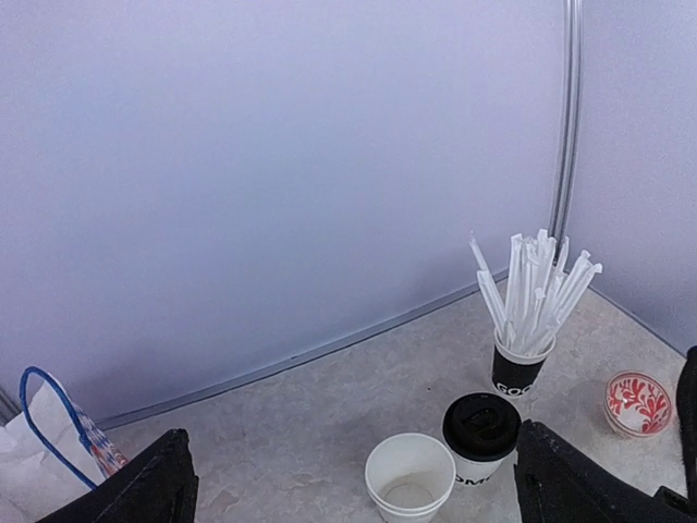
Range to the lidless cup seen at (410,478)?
Approximately 0.412 m.
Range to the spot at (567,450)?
Approximately 0.072 m.
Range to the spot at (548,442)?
Approximately 0.077 m.
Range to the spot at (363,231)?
Approximately 0.611 m.
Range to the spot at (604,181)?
Approximately 0.668 m.
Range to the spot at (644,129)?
Approximately 0.541 m.
